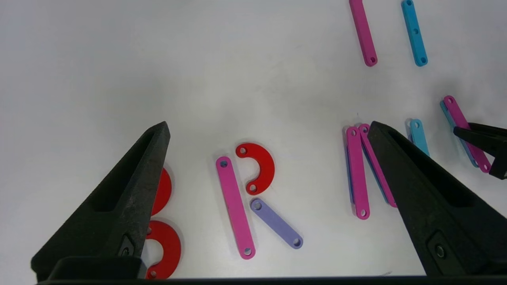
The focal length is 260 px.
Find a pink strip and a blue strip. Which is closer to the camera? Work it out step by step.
Pink strip: at (224, 164), depth ≈ 33.1 cm
Blue strip: at (409, 19), depth ≈ 41.8 cm
Compare the depths: 33.1 < 41.8
Answer: pink strip
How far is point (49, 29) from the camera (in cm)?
31.8
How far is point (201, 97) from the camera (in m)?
0.341
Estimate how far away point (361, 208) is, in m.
0.351
